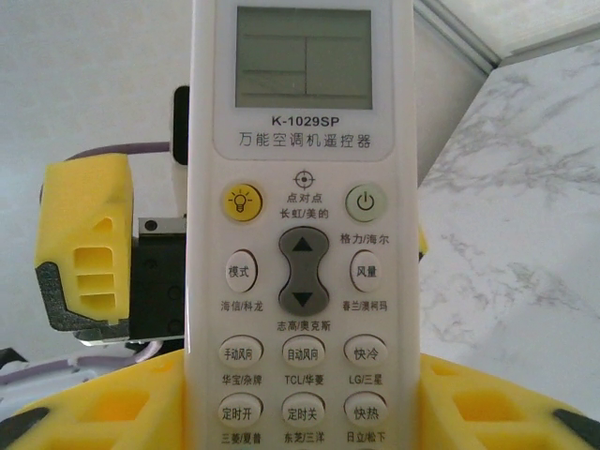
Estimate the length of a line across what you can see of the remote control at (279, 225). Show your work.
Real span ≈ 4.8 cm
Opposite edges: (187, 225), (416, 225)
Span in pixels = 416 - 187 = 229 px
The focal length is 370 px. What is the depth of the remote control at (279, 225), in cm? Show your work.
Distance = focal length × real span / span in pixels = 370 × 4.8 / 229 = 7.8 cm
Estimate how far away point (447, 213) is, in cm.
58.5
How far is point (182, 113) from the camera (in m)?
0.19
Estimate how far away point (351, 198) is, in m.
0.08
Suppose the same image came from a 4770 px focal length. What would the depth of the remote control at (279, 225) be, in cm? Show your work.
Distance = focal length × real span / span in pixels = 4770 × 4.8 / 229 = 100.0 cm
